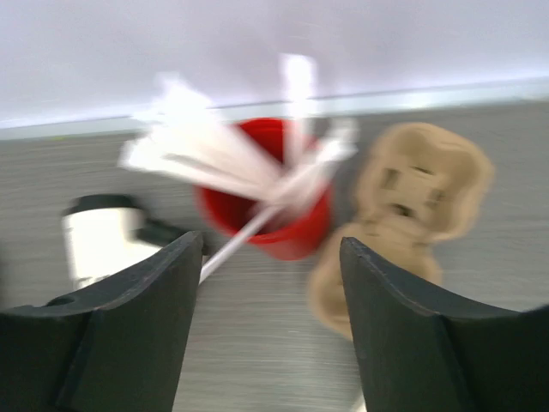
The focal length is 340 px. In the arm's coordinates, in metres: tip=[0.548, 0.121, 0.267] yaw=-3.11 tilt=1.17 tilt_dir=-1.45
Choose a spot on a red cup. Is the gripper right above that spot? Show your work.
Red cup: pixel (275, 219)
Going straight down, the gripper lands at: (310, 278)
Gap right in the image ≈ -0.023 m
Gap up in the image ≈ 0.045 m
Image right, in the arm's axes = (cos(yaw), sin(yaw)) = (cos(-3.11), sin(-3.11)) = (-1.000, -0.032)
Image up, in the arm's axes = (-sin(yaw), cos(yaw)) = (0.032, -1.000)
Move = gap right × image right + gap up × image up = -0.023 × (-1.000, -0.032) + 0.045 × (0.032, -1.000) = (0.024, -0.044) m
Target = tip + move = (0.548, 0.121) + (0.024, -0.044) = (0.572, 0.077) m
Distance to move = √(0.024² + (-0.044)²) = 0.050 m
Lined up (within 0.02 m)? 0.050 ≥ 0.02, so no
